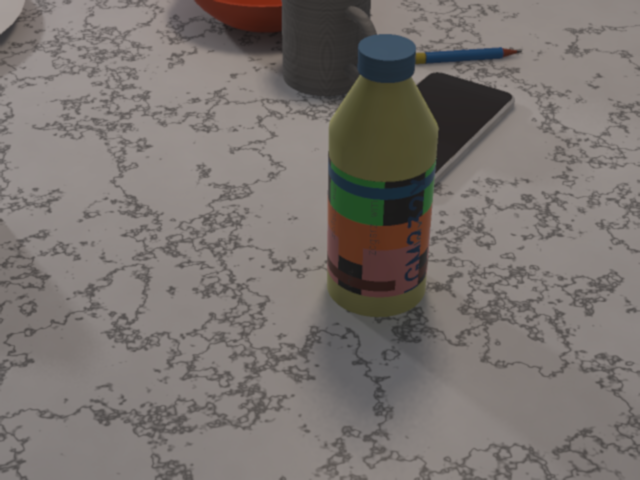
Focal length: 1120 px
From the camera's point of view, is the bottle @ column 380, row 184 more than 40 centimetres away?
Yes.
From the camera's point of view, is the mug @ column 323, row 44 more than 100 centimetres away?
No.
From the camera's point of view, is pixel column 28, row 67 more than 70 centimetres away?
Yes.
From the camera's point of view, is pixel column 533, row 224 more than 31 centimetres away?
Yes.
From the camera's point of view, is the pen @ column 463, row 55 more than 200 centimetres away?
No.
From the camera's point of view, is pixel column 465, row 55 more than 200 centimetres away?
No.
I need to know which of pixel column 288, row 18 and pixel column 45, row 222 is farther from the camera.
Pixel column 288, row 18.
